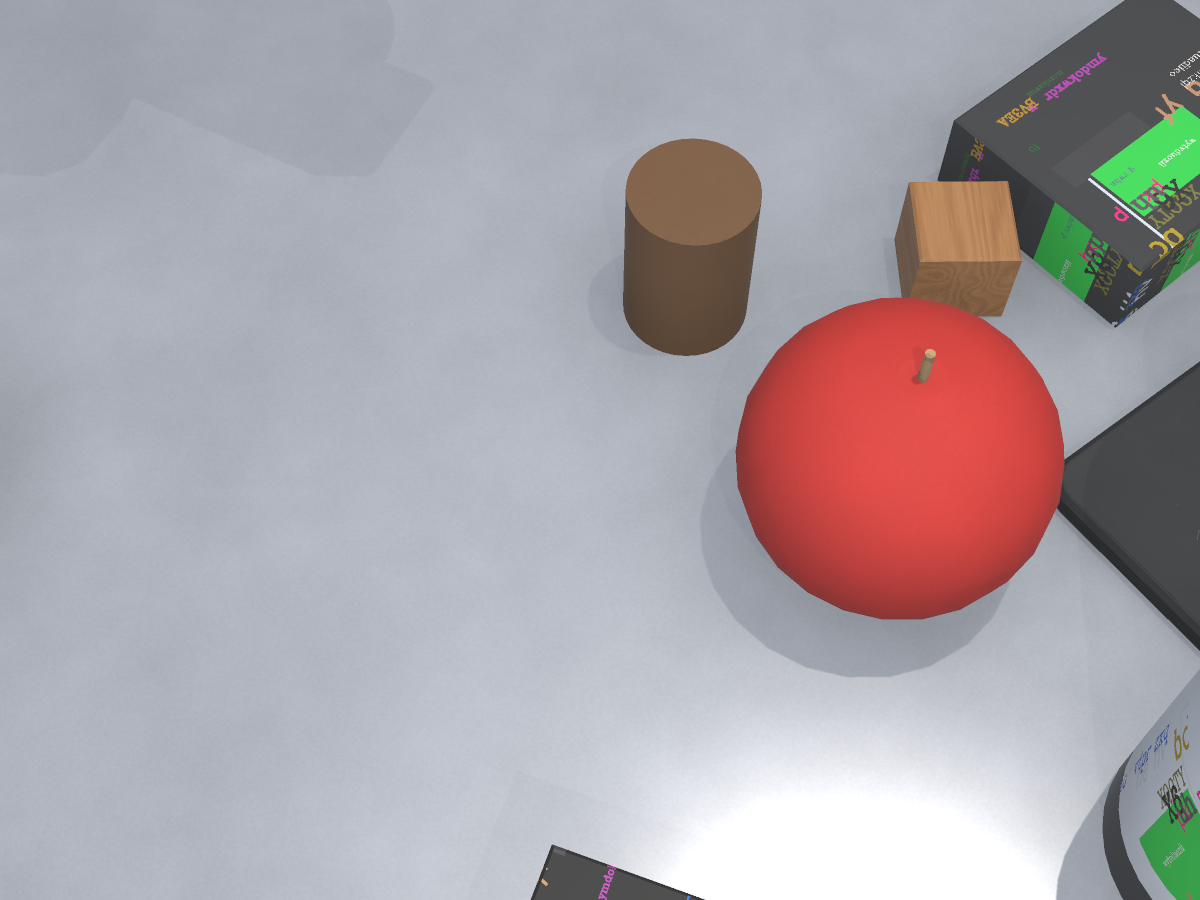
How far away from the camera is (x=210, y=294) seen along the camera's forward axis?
482 mm

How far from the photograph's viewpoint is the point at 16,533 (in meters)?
0.442

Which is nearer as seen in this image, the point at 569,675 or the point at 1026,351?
the point at 569,675

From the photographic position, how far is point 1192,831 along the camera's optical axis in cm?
34.7

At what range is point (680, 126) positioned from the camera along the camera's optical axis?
0.515m

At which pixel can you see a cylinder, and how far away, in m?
(689,245), 0.427 m

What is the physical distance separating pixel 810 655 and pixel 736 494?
51mm

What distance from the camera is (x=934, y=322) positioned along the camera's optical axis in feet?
1.283

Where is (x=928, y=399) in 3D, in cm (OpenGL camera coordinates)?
(7.5, 1.2, -37.6)

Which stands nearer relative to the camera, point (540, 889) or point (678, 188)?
point (540, 889)

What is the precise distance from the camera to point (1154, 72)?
0.488 m

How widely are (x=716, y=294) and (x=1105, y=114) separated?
0.133 metres

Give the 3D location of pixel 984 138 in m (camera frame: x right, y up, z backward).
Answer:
(0.111, 0.090, -0.475)

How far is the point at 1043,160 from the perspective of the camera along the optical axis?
471 mm

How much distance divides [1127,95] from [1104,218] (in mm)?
48

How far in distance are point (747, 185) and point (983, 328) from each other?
79 mm

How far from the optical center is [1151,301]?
481 mm
